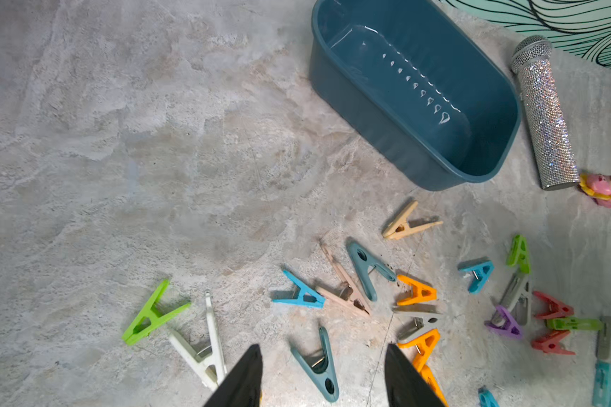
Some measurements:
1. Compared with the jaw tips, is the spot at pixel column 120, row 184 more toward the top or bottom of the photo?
The spot at pixel column 120, row 184 is nearer the top of the photo than the jaw tips.
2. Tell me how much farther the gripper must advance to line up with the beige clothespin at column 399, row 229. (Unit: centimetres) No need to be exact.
17 centimetres along the approach axis.
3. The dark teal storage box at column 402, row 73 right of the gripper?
Yes.
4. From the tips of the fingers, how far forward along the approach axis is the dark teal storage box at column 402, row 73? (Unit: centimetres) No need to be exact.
Roughly 31 centimetres.
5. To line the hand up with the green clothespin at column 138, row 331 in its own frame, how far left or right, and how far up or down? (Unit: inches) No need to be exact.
Move the gripper 6 inches to the left and 3 inches down.
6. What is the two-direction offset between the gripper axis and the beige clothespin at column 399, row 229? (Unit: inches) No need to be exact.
To center the beige clothespin at column 399, row 229 on the tool axis, the gripper moves 3 inches to the right and 2 inches down.
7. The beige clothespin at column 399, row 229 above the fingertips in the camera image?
Yes.
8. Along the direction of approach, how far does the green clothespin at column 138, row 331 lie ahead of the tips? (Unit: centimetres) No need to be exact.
Still 7 centimetres.
